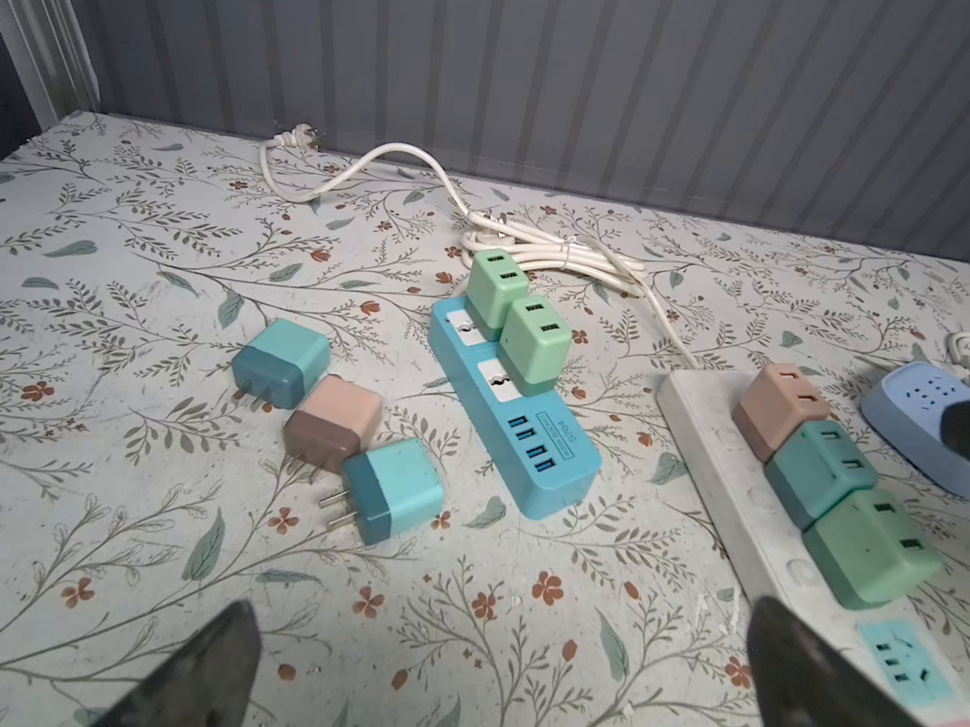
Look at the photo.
If this picture were rotated 180 degrees, would the mint-green cube-shaped charger plug seen at column 873, row 552 end up to the right or left of the teal plug seen at column 392, row 476?
left
Of the two sideways gaps around the mint-green cube-shaped charger plug seen at column 873, row 552, is the gap to the left border the smaller one?
no
If a laser pointer's dot moved from the teal plug seen at column 392, row 476 to the white power strip seen at column 698, row 397 on a screen displaying this picture, would it travel left or right?
right
Cutting away the image from the bottom up, is the mint-green cube-shaped charger plug seen at column 873, row 552 gone before the white power strip seen at column 698, row 397?
yes
